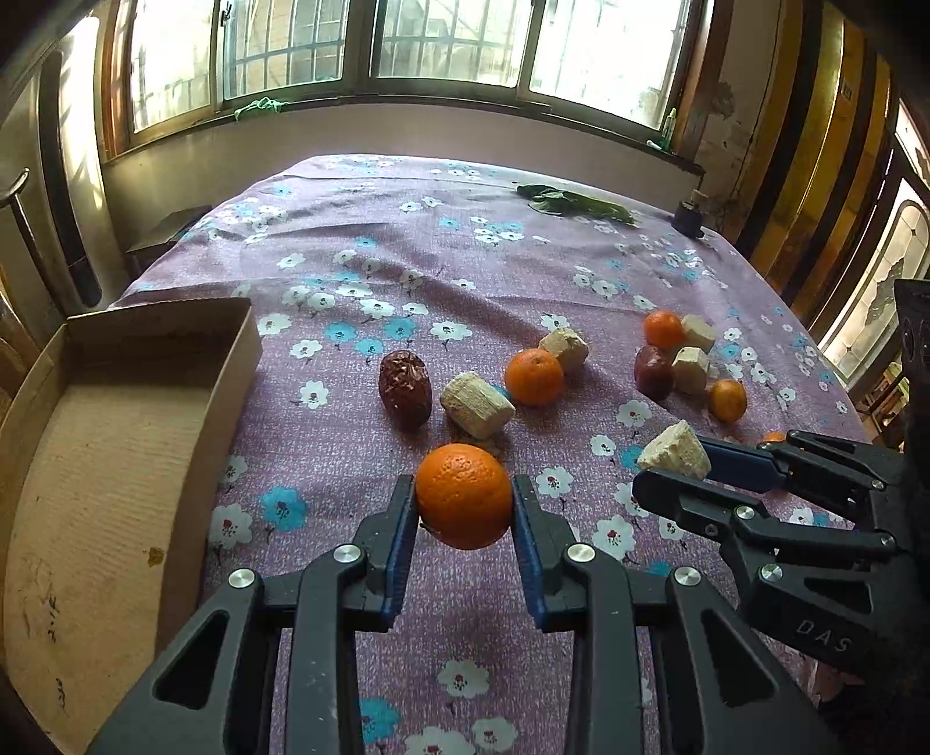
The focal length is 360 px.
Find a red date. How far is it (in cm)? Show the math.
Pixel: (406, 382)
Edges: (393, 351), (418, 428)
Size in pixels = √((418 - 393)² + (428 - 351)²) = 81 px
True size ≈ 4.4 cm
Distance from the camera = focal length × true size / size in pixels = 360 × 4.4 / 81 = 19.6 cm
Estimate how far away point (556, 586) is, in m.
0.071
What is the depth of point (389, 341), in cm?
23.2
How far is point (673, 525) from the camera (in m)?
0.164
